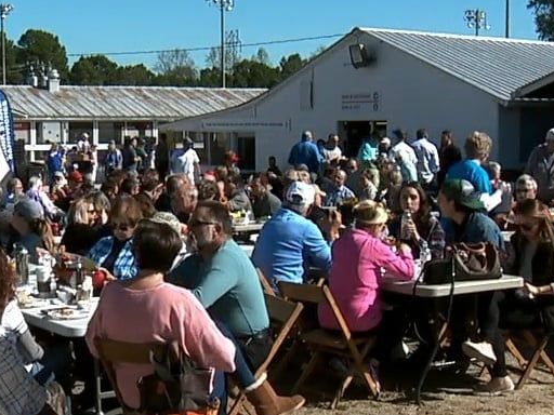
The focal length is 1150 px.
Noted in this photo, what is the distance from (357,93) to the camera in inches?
1115

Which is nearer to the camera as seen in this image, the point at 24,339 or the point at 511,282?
the point at 24,339

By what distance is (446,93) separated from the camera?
82.5 feet

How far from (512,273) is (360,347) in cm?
117

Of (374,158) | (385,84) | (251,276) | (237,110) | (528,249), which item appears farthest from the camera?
(237,110)

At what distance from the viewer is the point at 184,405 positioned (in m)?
4.90

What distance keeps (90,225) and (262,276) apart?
1757mm

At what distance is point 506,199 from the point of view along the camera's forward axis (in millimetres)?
13065

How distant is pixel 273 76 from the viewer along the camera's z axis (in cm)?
7876

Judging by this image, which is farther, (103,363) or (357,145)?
(357,145)

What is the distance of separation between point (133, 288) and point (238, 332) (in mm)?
1239

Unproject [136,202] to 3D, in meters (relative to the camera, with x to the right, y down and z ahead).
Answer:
(-0.93, -0.03, 7.66)

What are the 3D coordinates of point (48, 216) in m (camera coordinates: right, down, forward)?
(-2.11, 0.09, 10.63)

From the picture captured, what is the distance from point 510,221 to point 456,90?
16576 mm

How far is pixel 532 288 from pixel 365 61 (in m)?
21.1

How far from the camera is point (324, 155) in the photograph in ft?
66.9

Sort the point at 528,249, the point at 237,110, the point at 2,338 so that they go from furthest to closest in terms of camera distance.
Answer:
1. the point at 237,110
2. the point at 528,249
3. the point at 2,338

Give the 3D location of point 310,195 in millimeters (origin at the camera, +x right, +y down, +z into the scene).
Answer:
(288, -108, 10033)

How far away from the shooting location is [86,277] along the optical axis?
21.9 feet

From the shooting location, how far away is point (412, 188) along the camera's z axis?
9406 millimetres

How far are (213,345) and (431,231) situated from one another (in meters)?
3.12

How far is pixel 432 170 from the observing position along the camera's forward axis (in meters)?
18.6
